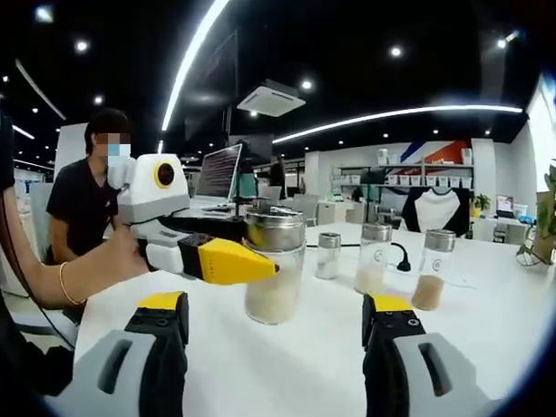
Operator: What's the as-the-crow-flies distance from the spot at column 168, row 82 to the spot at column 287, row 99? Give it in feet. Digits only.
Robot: 6.9
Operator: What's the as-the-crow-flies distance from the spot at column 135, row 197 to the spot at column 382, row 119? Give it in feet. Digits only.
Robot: 17.3
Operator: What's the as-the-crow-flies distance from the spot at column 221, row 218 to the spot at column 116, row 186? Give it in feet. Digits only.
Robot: 0.4
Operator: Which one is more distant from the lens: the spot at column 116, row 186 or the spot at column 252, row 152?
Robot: spot at column 252, row 152
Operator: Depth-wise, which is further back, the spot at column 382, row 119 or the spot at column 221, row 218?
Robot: spot at column 382, row 119
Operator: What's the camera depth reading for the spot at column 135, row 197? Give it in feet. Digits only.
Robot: 0.4
